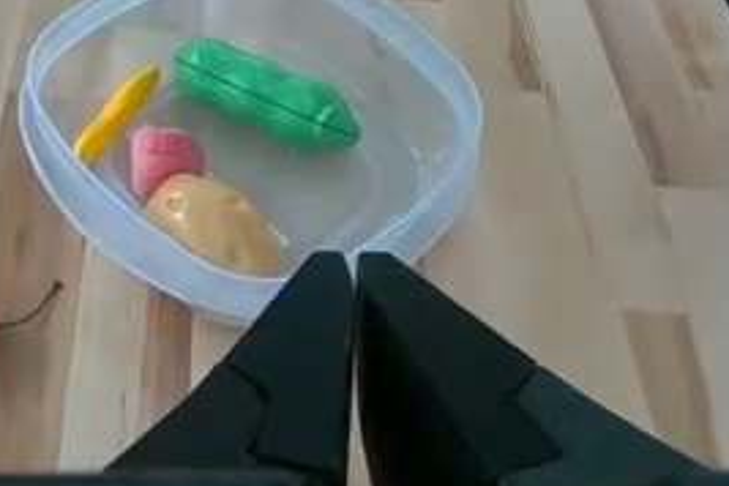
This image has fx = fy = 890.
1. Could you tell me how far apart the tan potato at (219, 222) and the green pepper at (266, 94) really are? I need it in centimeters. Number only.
7
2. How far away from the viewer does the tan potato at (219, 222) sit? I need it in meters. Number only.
0.35
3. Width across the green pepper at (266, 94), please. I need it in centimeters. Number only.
3
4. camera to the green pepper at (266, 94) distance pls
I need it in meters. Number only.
0.39
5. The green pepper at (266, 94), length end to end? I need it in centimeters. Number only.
9
